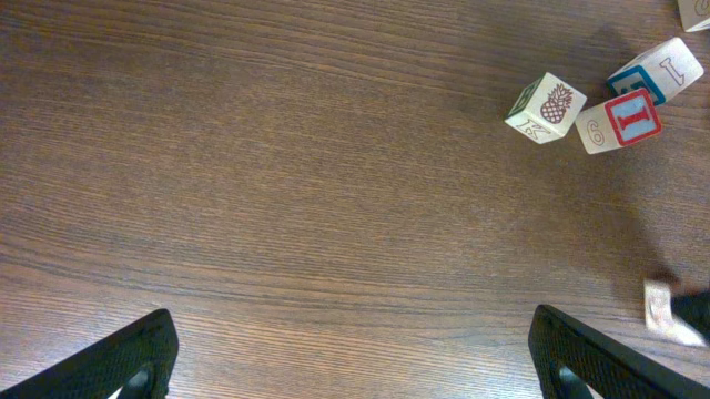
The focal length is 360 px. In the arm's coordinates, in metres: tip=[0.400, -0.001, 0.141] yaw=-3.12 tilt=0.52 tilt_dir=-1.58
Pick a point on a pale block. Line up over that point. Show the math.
Pale block: at (663, 70)
Spot straight below the gripper: (351, 263)
Offset right in the picture ≈ 0.197 m
Offset up in the picture ≈ 0.124 m
Picture right, in the arm's axes = (cos(yaw), sin(yaw)) = (cos(-3.12), sin(-3.12)) = (-1.000, -0.022)
Picture up, in the arm's axes = (-sin(yaw), cos(yaw)) = (0.022, -1.000)
Move = offset right * picture right + offset up * picture up = 0.197 * (-1.000, -0.022) + 0.124 * (0.022, -1.000) = (-0.194, -0.128) m
Target = tip + move = (0.400, -0.001) + (-0.194, -0.128) = (0.206, -0.129) m
Distance to move = sqrt((-0.194)^2 + (-0.128)^2) = 0.232 m
Lined up before the move (within 0.02 m)? 0.232 >= 0.02, so no
